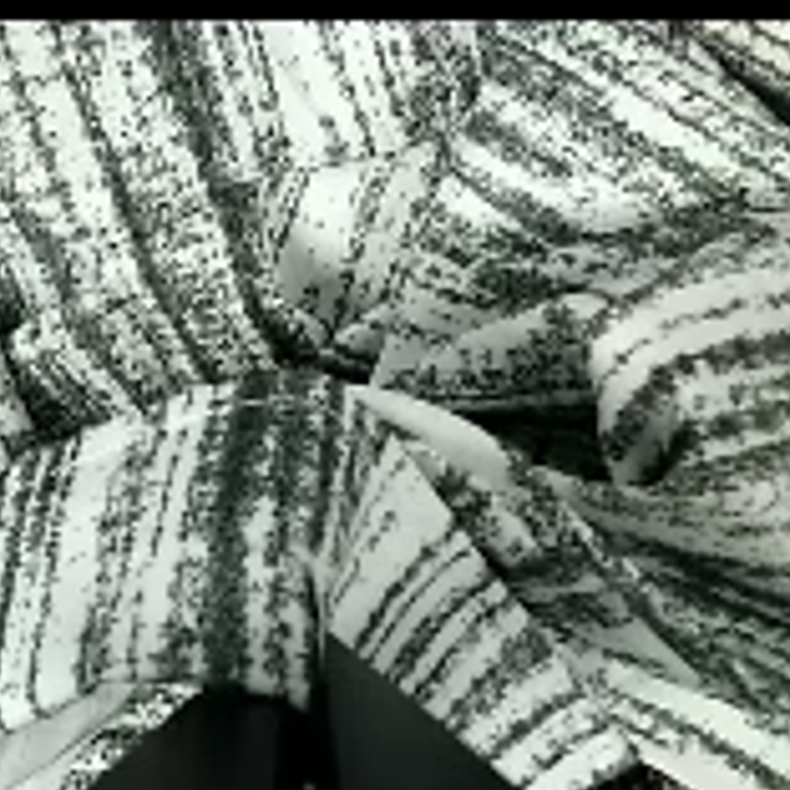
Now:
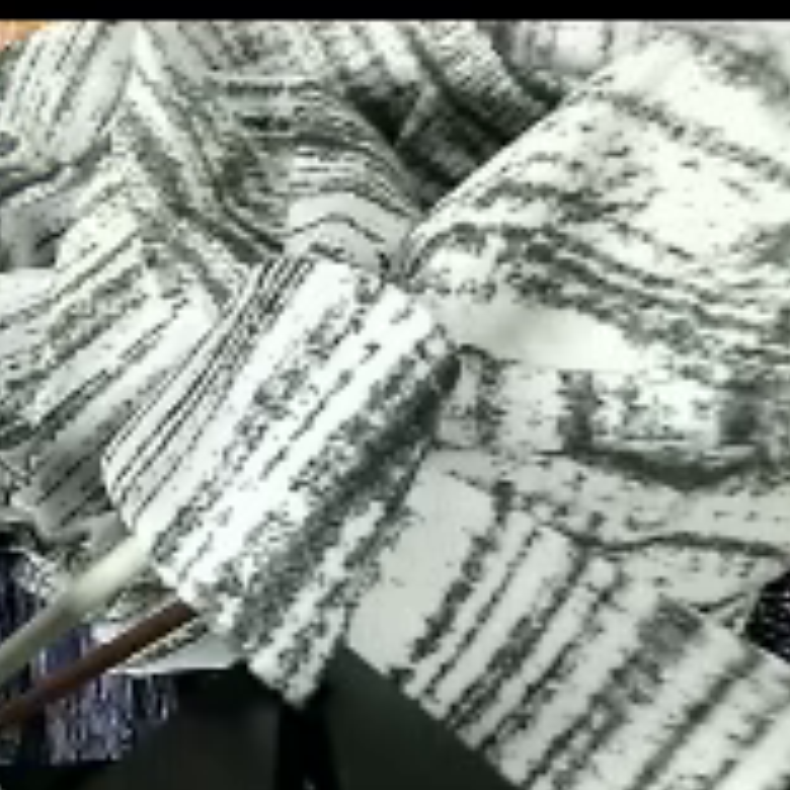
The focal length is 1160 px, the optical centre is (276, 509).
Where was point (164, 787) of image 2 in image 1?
on the gripper
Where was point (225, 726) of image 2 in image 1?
on the gripper
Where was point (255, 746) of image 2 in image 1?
on the gripper
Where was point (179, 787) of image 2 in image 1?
on the gripper
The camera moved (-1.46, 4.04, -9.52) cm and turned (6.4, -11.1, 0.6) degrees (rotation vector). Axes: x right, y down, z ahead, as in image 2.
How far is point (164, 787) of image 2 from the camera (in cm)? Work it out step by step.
Match in image 1: it moves with the camera, so can't triangulate
Estimated depth ≈ 10.3 cm
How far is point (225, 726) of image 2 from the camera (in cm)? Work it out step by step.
Match in image 1: it moves with the camera, so can't triangulate
Estimated depth ≈ 11.7 cm
